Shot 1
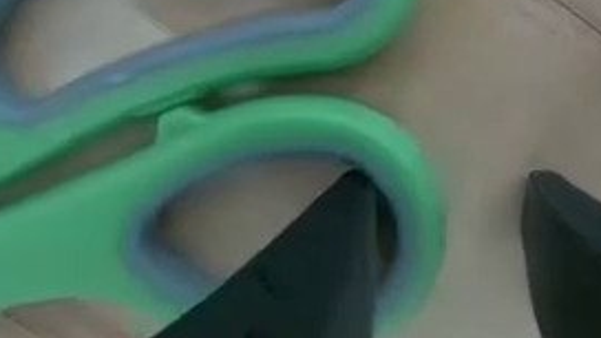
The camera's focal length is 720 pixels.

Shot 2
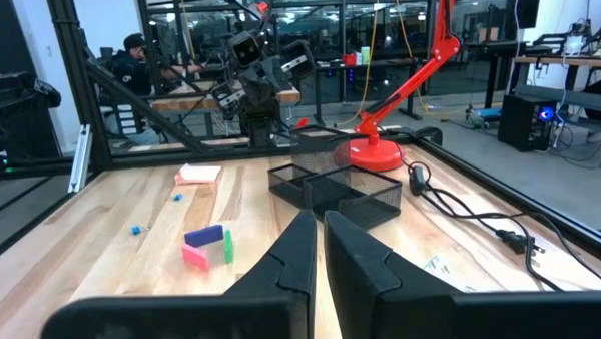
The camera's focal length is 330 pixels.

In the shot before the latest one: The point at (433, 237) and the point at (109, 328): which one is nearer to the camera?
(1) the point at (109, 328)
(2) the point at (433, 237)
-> (2) the point at (433, 237)
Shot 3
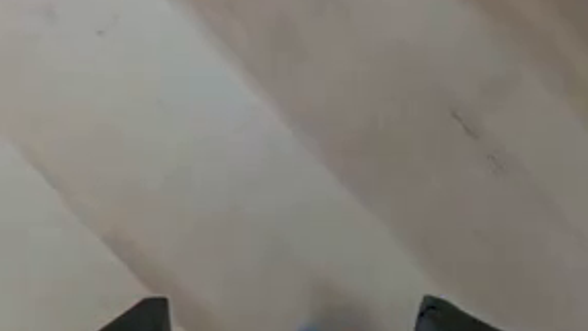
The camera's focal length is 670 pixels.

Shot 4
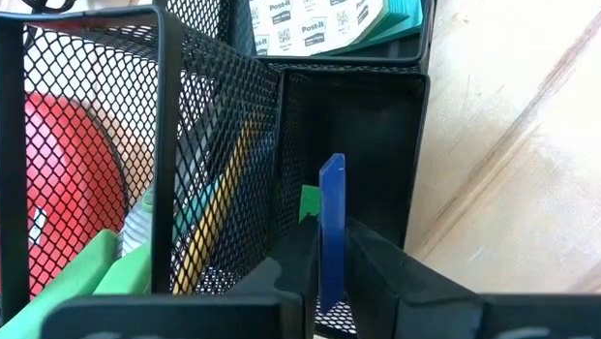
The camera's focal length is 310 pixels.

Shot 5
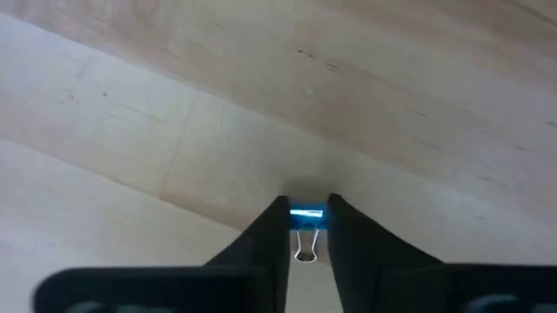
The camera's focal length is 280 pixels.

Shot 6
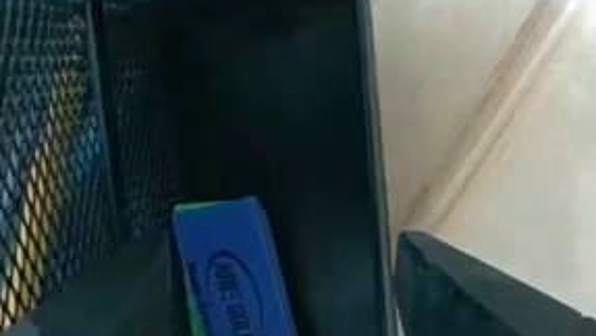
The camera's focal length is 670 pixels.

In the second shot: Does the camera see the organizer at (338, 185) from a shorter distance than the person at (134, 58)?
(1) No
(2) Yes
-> (2) Yes
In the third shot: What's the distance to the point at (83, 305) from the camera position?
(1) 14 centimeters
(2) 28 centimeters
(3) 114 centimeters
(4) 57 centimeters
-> (1) 14 centimeters
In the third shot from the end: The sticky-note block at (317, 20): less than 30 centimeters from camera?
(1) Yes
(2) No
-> (1) Yes
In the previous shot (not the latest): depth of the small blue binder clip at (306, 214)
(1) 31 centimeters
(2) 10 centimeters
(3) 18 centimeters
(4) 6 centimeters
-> (2) 10 centimeters
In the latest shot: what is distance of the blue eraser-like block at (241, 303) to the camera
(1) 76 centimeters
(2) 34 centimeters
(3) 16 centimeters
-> (3) 16 centimeters
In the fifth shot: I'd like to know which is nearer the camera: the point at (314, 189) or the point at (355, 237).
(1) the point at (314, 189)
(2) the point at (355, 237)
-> (2) the point at (355, 237)
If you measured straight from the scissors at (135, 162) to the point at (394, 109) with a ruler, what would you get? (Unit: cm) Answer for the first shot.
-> 4 centimeters
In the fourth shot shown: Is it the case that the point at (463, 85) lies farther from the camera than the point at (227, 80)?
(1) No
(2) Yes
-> (2) Yes
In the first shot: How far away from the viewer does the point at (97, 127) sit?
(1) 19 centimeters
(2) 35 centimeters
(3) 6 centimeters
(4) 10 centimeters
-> (4) 10 centimeters
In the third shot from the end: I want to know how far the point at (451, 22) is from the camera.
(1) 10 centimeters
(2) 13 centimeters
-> (2) 13 centimeters
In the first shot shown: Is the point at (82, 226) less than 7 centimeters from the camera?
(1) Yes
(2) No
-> (2) No
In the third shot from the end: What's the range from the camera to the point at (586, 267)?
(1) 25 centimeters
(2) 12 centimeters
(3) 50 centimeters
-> (2) 12 centimeters
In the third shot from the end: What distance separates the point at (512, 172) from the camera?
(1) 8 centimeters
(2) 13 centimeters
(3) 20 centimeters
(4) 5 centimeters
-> (2) 13 centimeters
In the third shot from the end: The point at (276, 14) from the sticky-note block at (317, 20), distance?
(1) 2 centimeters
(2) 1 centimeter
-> (1) 2 centimeters
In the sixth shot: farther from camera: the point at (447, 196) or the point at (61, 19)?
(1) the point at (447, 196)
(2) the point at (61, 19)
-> (1) the point at (447, 196)
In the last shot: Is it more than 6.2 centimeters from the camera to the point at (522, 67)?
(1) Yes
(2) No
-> (1) Yes
